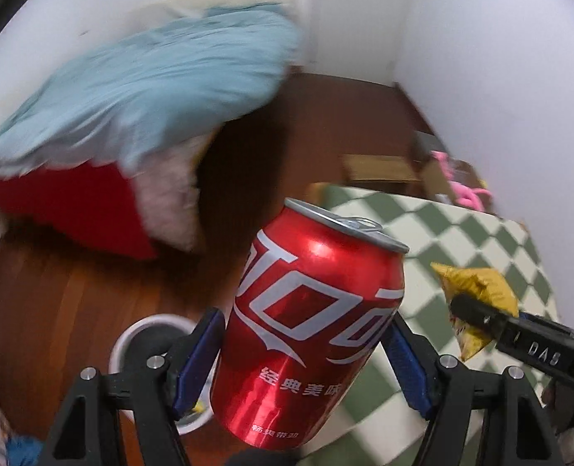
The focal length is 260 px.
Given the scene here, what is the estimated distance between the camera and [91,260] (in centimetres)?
80.8

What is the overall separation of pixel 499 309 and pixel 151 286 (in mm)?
903

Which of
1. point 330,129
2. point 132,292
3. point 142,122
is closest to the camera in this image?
point 142,122

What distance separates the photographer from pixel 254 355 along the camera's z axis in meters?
0.085

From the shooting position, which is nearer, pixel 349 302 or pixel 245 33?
pixel 349 302

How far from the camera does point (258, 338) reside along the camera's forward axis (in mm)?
84

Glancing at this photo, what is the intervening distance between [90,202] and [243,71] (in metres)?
0.598

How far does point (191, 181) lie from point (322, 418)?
0.556m

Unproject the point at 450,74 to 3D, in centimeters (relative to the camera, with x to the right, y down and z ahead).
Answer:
(102.1, -103.2, 112.6)

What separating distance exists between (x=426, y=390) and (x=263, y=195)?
1014 mm

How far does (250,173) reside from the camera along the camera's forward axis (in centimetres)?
113.0

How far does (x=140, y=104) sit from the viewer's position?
365 millimetres

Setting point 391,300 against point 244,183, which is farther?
point 244,183

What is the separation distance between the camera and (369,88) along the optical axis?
2036 mm

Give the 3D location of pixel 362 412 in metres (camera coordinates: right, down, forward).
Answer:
(0.088, 0.217, 0.241)

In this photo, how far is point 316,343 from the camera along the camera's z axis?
78 millimetres

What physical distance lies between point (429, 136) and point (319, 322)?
167.5 cm

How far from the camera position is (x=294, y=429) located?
0.083 metres

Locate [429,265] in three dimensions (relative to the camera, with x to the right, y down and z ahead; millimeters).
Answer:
(241, 53, 379)

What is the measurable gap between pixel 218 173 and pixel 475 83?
1443 mm

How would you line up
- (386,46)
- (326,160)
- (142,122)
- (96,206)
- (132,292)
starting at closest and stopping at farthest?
(142,122) → (96,206) → (132,292) → (326,160) → (386,46)

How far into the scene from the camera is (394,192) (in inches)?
35.94

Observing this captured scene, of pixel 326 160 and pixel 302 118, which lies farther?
pixel 302 118
